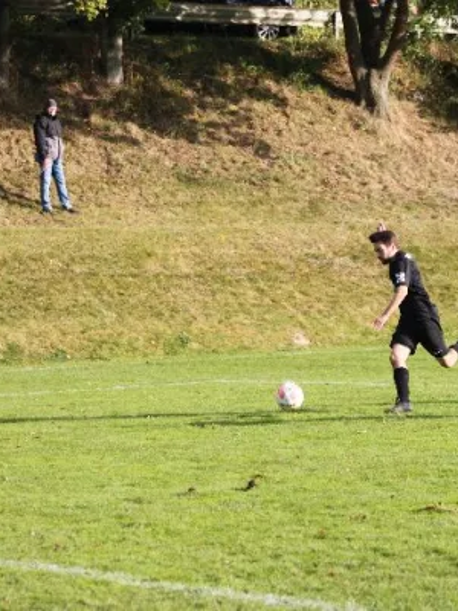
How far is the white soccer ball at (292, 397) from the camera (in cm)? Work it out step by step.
Endpoints: (290, 380), (290, 410)
Actual size ≈ 29.7 cm
Apparent size = 410 - 380 = 30 px
Focal length ≈ 1730 px
Depth = focal length × actual size / apparent size = 1730 × 29.7 / 30 = 1712.7 cm
